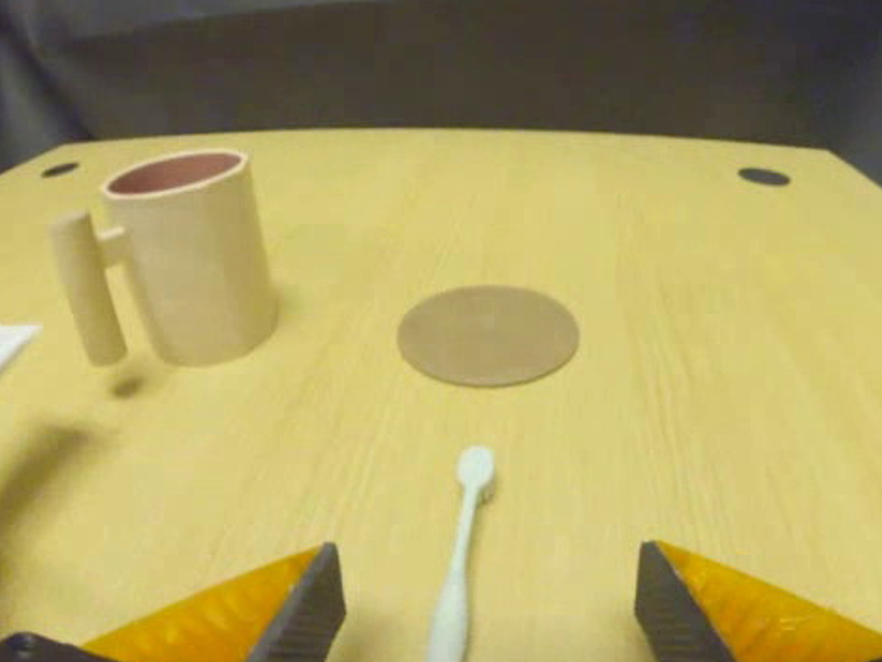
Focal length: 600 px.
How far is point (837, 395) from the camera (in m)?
0.243
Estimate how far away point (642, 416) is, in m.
0.238
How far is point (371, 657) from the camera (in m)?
0.138
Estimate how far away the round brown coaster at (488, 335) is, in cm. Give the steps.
Real size ≈ 9.0 cm
Edge pixels: (397, 336), (580, 336)
Size in pixels = 580 − 397 = 183 px
Distance from the camera = focal length × real size / size in pixels = 600 × 9.0 / 183 = 29.5 cm
